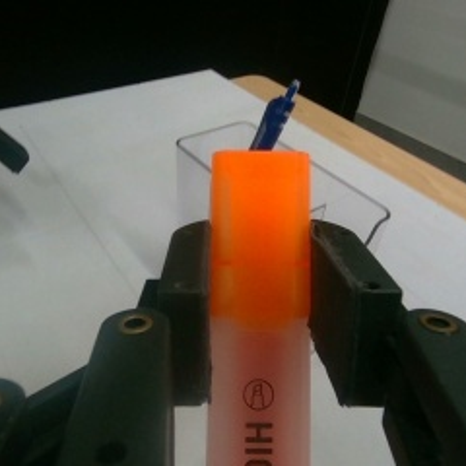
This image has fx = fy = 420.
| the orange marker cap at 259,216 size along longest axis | 0.04 m |
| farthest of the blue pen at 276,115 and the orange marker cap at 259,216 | the blue pen |
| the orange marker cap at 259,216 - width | 0.02 m |
